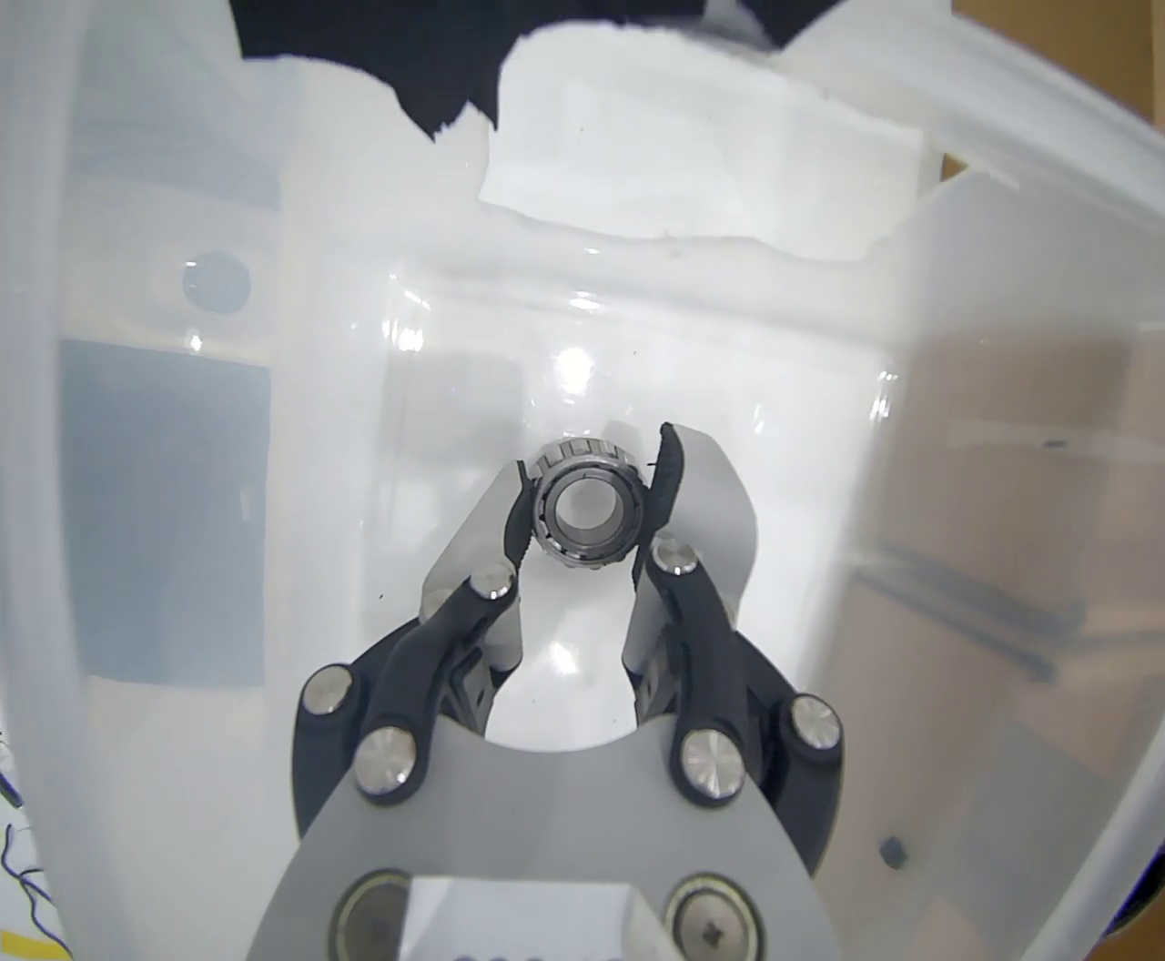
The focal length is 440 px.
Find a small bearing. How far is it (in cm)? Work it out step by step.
Location: (588, 499)
Opposite edges: (589, 438), (589, 567)
Span in the image = 567 − 438 = 129 px
True span ≈ 3.7 cm
Distance = focal length × true span ÷ span in the image = 440 × 3.7 ÷ 129 = 12.6 cm
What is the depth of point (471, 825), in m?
0.052
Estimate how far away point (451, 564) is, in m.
0.094
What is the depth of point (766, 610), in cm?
15.9
